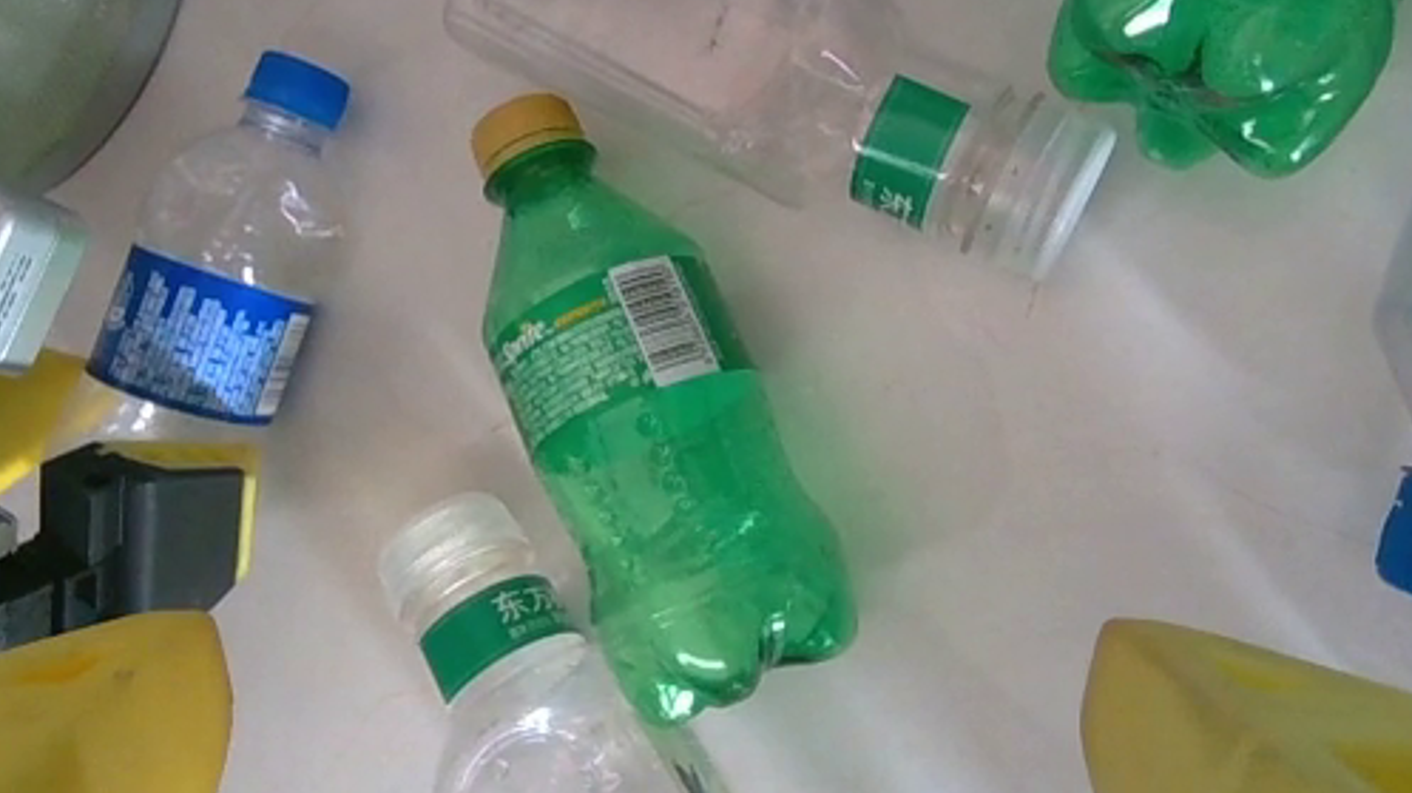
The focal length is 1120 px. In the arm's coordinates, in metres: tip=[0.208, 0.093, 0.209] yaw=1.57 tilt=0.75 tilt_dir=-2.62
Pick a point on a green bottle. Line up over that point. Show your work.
Green bottle: at (649, 447)
Going straight down, the gripper lands at: (999, 536)
Offset right in the picture ≈ -0.067 m
Offset up in the picture ≈ 0.021 m
Picture right, in the arm's axes = (cos(yaw), sin(yaw)) = (cos(1.57), sin(1.57)) = (0.001, 1.000)
Picture up, in the arm's axes = (-sin(yaw), cos(yaw)) = (-1.000, 0.001)
Move = offset right * picture right + offset up * picture up = -0.067 * (0.001, 1.000) + 0.021 * (-1.000, 0.001) = (-0.021, -0.067) m
Target = tip + move = (0.208, 0.093) + (-0.021, -0.067) = (0.187, 0.026) m
Length of the move = sqrt((-0.021)^2 + (-0.067)^2) = 0.070 m
Lined up already (within 0.02 m)? 0.070 >= 0.02, so no
